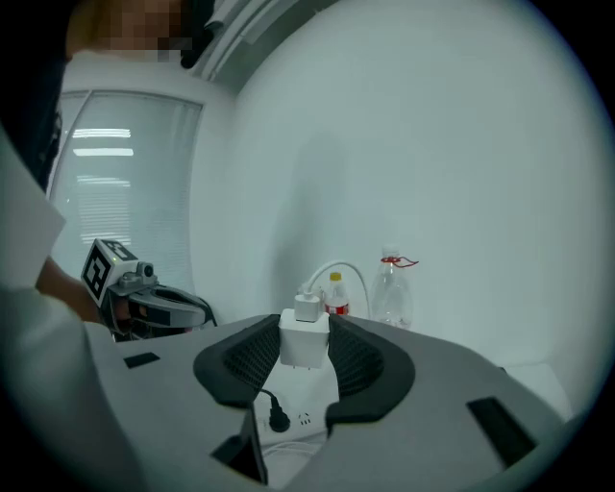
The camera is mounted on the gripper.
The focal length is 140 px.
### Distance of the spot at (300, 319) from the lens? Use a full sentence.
The distance from the camera to the spot at (300, 319) is 10.4 cm.

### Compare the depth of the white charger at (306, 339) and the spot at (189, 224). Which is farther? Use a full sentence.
Of the white charger at (306, 339) and the spot at (189, 224), the more distant from the viewpoint is the spot at (189, 224).

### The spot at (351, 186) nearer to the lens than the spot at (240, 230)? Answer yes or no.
yes

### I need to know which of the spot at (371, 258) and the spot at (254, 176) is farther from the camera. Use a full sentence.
Of the two, the spot at (371, 258) and the spot at (254, 176), the farther is the spot at (254, 176).

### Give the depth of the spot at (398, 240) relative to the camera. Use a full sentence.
In this image, the depth of the spot at (398, 240) is roughly 29.6 cm.

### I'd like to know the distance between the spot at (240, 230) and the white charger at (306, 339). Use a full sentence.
Taking depth into account, the spot at (240, 230) and the white charger at (306, 339) are 82.0 cm apart.

